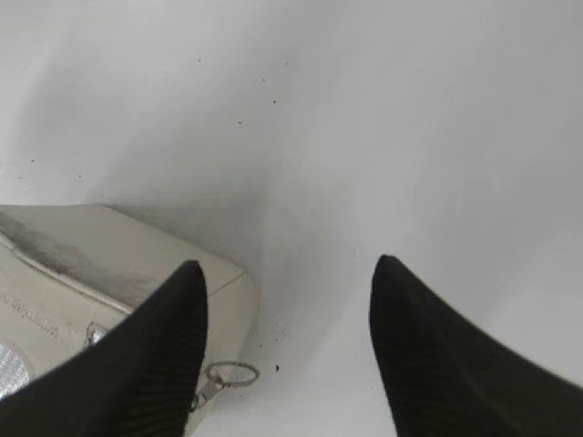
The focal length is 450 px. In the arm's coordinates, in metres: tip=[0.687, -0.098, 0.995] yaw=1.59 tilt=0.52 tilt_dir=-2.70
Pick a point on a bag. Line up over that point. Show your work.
Bag: pixel (110, 250)
Where the gripper would land: (349, 248)
Gap right in the picture ≈ -0.139 m
Gap up in the picture ≈ 0.003 m
Picture right, in the arm's axes = (cos(yaw), sin(yaw)) = (cos(1.59), sin(1.59)) = (-0.019, 1.000)
Picture up, in the arm's axes = (-sin(yaw), cos(yaw)) = (-1.000, -0.019)
Move = gap right × picture right + gap up × picture up = -0.139 × (-0.019, 1.000) + 0.003 × (-1.000, -0.019) = (0.000, -0.139) m
Target = tip + move = (0.687, -0.098) + (0.000, -0.139) = (0.687, -0.237) m
Distance to move = √(0.000² + (-0.139)²) = 0.139 m
Lined up already (within 0.02 m)? 0.139 ≥ 0.02, so no
